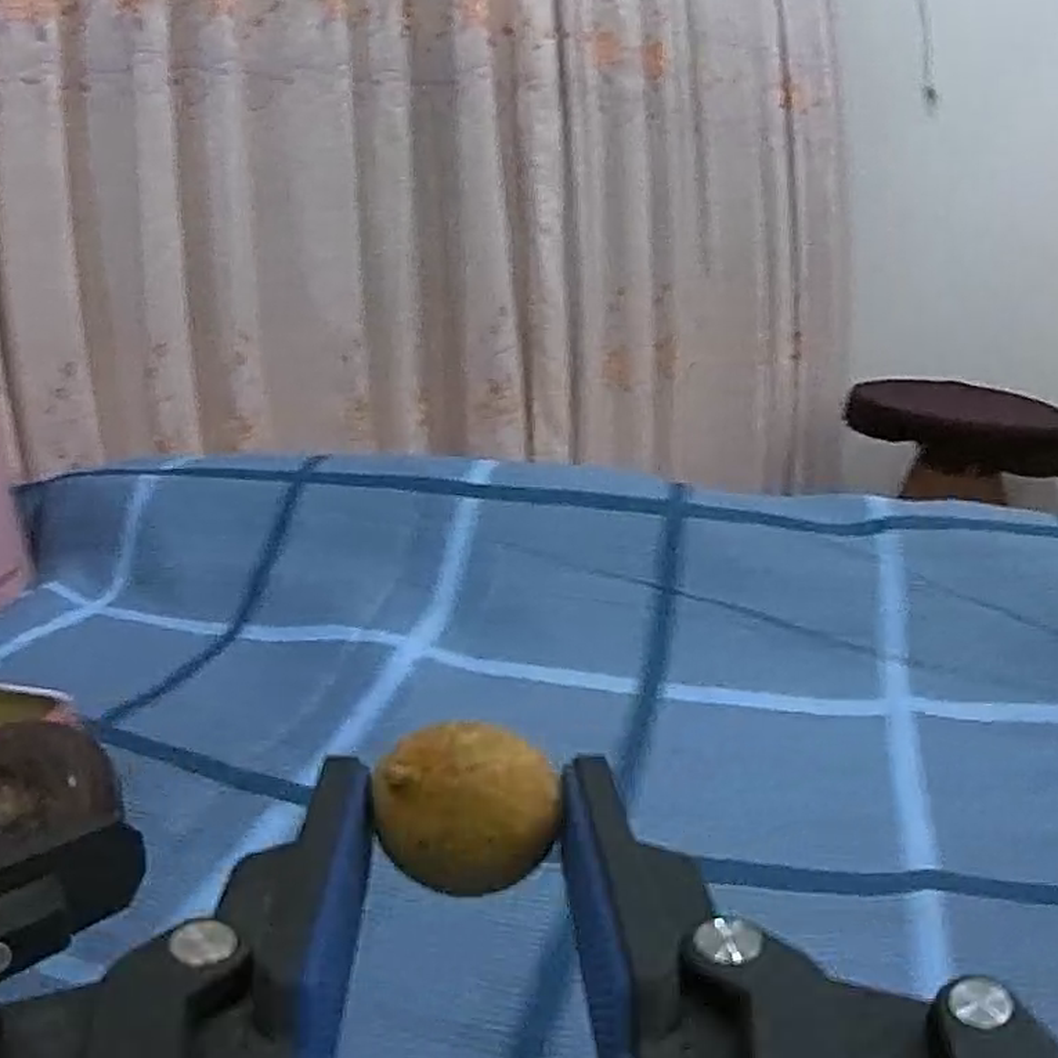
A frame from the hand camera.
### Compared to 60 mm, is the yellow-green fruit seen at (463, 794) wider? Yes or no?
No

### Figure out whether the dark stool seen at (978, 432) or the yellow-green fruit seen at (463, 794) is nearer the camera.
The yellow-green fruit is in front.

